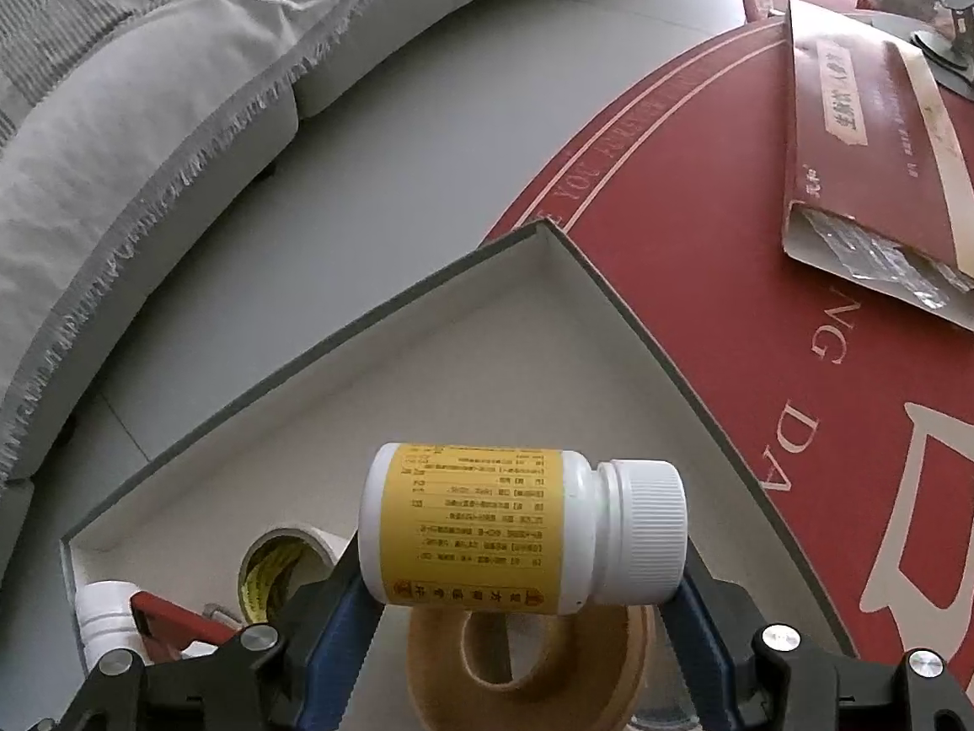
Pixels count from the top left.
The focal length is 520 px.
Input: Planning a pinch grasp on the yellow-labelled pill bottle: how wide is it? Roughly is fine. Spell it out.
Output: thirty millimetres
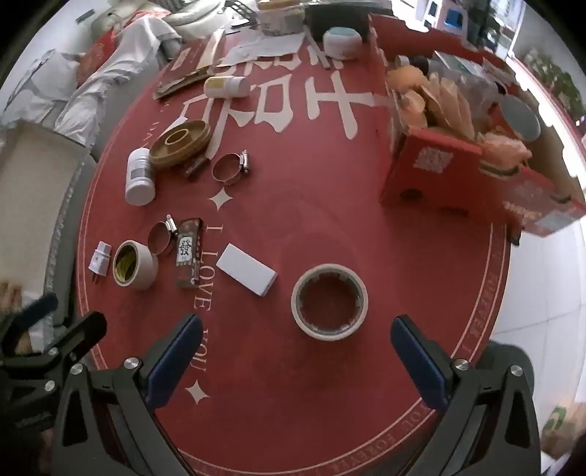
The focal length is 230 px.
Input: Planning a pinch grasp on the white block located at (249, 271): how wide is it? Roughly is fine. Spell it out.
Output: twenty-three millimetres
